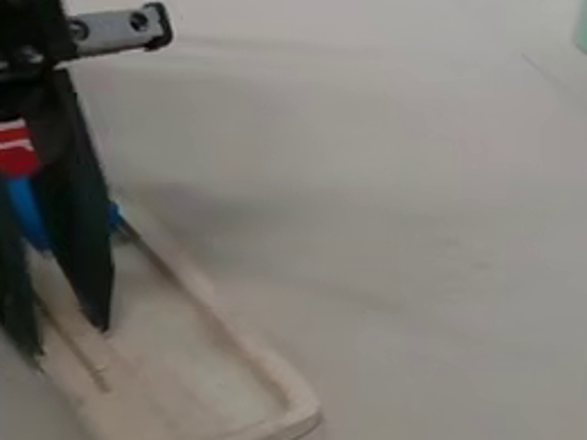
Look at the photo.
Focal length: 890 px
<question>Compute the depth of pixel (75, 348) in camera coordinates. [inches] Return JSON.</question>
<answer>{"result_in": 9.6}</answer>
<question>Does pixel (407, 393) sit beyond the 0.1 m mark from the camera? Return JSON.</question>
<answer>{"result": true}</answer>
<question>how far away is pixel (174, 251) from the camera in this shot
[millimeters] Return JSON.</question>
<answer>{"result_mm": 288}</answer>
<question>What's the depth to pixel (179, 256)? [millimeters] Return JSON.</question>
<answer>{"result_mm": 287}</answer>
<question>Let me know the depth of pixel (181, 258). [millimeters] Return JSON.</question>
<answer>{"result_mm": 286}</answer>
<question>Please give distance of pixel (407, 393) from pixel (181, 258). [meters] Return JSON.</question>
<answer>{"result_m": 0.084}</answer>
